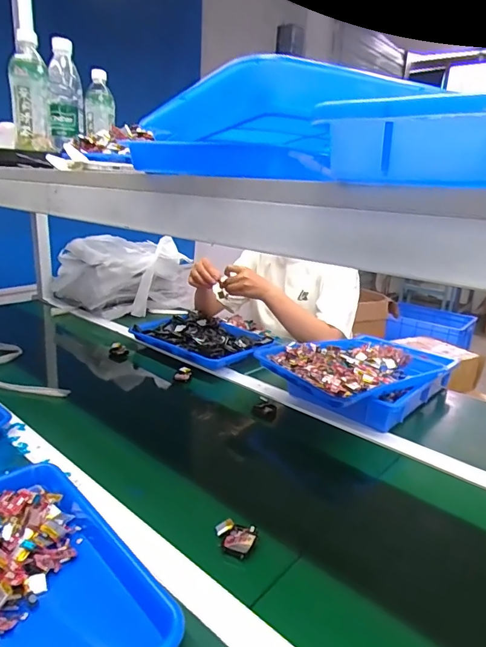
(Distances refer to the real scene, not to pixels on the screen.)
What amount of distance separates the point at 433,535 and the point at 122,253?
1072mm

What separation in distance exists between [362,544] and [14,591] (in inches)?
36.19

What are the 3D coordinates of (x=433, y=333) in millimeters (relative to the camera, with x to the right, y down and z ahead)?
(1128, 59, 2622)

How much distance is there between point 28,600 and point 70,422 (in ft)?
3.677

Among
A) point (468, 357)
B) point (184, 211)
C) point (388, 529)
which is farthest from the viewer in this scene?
point (468, 357)

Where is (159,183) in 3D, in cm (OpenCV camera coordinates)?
(-8.3, -13.9, 43.6)

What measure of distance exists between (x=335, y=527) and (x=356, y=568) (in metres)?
0.107

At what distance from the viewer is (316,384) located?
74.6cm

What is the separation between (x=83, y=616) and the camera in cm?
42.4

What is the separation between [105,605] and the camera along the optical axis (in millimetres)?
435

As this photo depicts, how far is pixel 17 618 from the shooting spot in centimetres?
41.7

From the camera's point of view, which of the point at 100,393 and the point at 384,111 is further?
the point at 100,393

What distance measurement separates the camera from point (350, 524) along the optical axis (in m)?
1.129

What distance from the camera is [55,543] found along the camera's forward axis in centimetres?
49.2

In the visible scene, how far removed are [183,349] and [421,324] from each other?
6.997 ft

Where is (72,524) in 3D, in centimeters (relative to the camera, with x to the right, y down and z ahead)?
(-20.3, 23.9, 52.4)

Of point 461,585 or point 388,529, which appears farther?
point 388,529

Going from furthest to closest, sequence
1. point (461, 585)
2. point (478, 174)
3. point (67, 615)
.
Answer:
point (461, 585), point (67, 615), point (478, 174)

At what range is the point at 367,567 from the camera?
111.2 centimetres

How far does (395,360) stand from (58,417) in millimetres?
1087

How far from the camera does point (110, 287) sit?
128.9 cm

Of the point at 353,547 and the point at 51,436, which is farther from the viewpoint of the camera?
the point at 51,436

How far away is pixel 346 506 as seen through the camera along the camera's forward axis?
1.131m
